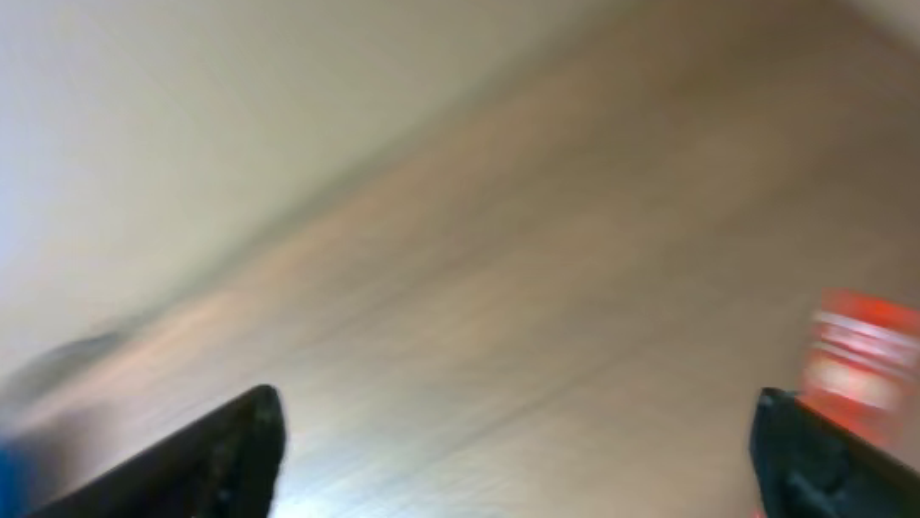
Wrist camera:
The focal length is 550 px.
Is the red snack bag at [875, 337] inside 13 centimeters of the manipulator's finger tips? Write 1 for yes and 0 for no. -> 0
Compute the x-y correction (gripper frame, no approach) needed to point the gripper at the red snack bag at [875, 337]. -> right: 19.0 centimeters, down: 11.1 centimeters
